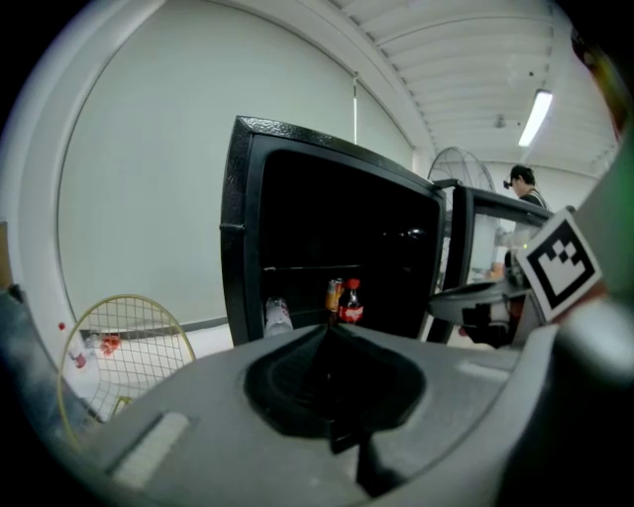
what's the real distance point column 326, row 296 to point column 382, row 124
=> Roughly 1823 mm.
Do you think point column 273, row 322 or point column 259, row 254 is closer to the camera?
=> Point column 259, row 254.
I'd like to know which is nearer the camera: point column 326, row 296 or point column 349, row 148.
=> Point column 349, row 148.
